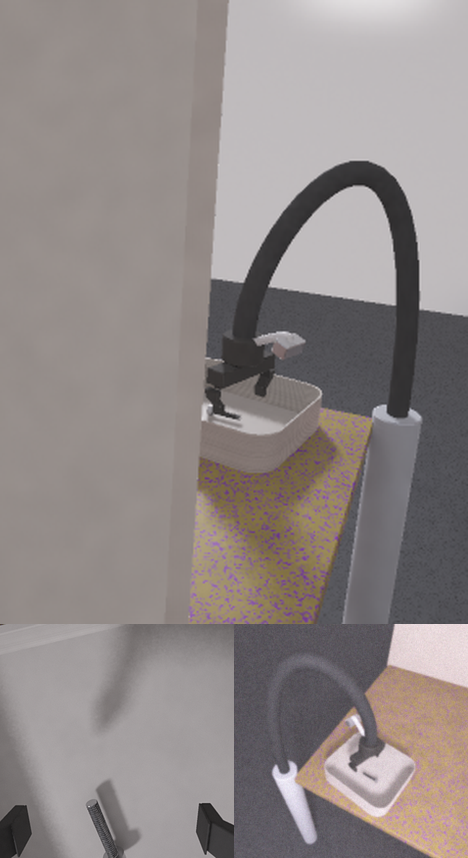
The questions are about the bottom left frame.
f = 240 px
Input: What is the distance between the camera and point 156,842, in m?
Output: 0.209
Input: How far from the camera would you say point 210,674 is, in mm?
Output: 160
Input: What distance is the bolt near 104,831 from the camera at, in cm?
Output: 19.2
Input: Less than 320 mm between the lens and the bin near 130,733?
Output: Yes.
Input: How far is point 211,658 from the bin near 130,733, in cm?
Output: 7.6
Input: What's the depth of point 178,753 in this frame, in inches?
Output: 7.1
